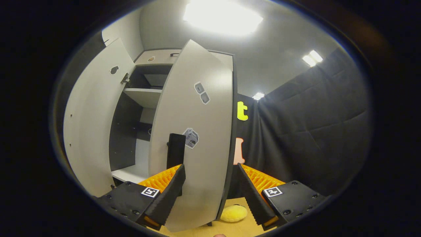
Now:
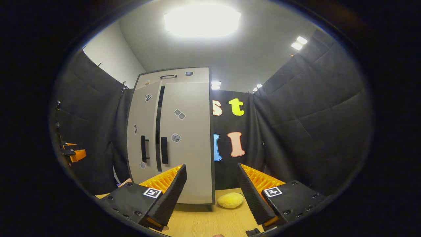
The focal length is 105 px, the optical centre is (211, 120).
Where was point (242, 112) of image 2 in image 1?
[246, 117]
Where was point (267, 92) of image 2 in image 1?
[276, 100]
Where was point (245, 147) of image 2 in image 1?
[245, 155]
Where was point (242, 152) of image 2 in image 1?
[243, 160]
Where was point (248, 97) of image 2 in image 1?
[252, 103]
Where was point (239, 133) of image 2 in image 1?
[241, 140]
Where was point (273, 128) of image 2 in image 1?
[278, 138]
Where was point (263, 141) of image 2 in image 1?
[265, 151]
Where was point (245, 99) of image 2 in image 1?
[250, 105]
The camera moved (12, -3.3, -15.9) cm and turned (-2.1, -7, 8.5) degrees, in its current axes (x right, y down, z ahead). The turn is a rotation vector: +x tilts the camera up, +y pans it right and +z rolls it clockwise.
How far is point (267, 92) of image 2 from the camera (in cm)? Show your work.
In image 1: (276, 100)
Lens distortion: too large to triangulate
Depth by eye ≈ 95.2 cm
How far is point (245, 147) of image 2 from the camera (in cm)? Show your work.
In image 1: (245, 155)
Lens distortion: too large to triangulate
Depth by eye ≈ 101.4 cm
